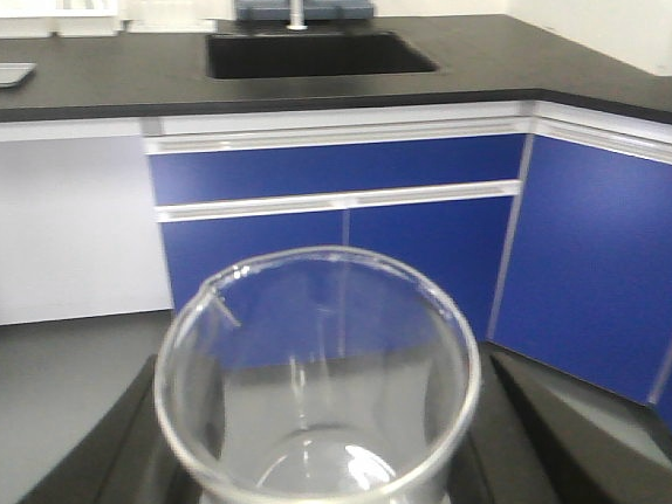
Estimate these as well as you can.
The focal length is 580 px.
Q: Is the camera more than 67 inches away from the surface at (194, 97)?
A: No
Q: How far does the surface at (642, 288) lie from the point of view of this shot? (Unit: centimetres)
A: About 122.8 centimetres
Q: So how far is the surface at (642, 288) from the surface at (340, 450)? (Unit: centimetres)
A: About 126.6 centimetres
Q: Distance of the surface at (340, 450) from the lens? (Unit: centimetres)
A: About 13.3 centimetres
